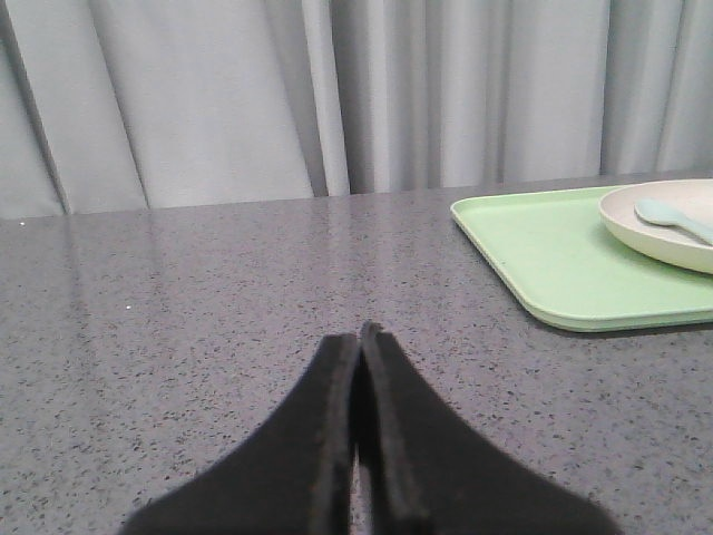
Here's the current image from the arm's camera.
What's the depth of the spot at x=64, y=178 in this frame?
624 mm
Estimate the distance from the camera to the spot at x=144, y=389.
293 mm
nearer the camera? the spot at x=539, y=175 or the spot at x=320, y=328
The spot at x=320, y=328
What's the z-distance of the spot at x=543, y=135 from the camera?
662 mm
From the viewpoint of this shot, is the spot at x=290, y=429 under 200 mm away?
Yes
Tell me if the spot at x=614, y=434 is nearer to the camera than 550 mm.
Yes
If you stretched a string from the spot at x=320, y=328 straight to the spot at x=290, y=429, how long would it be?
270 mm
